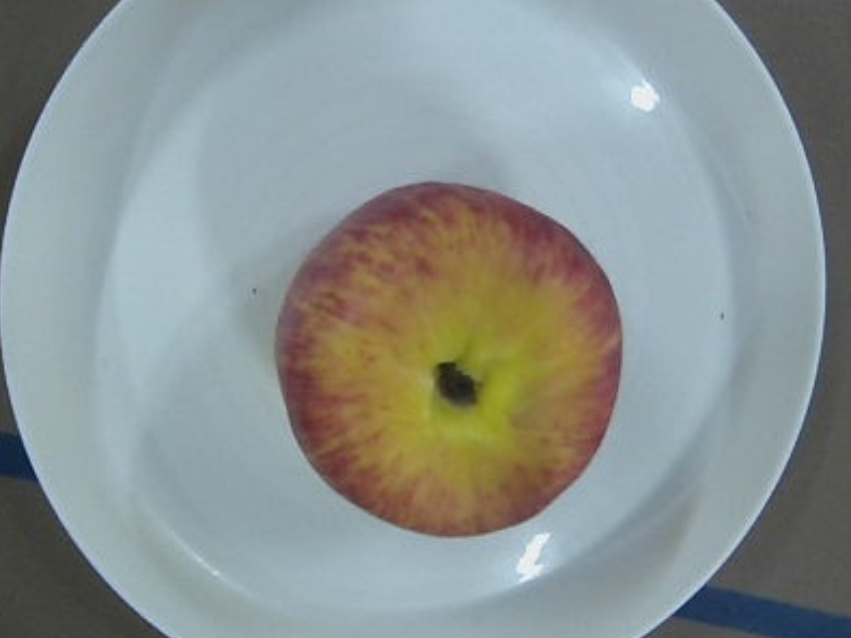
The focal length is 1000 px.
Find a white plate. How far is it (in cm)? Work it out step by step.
Pixel: (233, 95)
Edge pixels: (1, 293), (824, 293)
Span in the image = 824 − 1 = 823 px
Physical span ≈ 18.6 cm
Depth = focal length × physical span ÷ span in the image = 1000 × 18.6 ÷ 823 = 22.6 cm
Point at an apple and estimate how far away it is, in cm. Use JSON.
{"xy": [451, 361], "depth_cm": 17.9}
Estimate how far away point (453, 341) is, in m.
0.18
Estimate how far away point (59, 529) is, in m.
0.23
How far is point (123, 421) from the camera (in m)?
0.23
